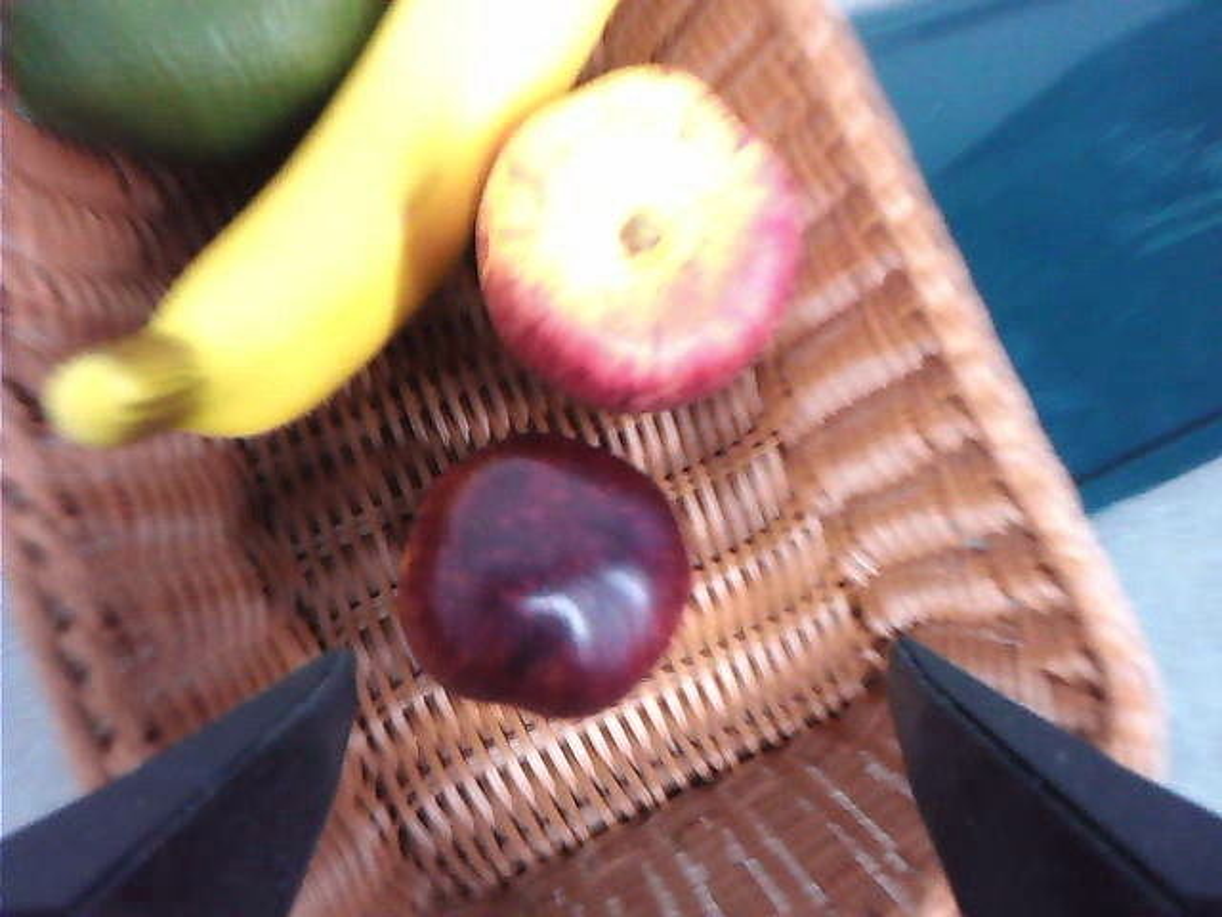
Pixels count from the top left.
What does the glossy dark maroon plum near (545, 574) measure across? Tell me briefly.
My estimate is 5.7 cm.
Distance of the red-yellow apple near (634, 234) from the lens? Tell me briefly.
That's 17.0 cm.
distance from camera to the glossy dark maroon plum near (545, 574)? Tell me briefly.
16.0 cm, roughly.
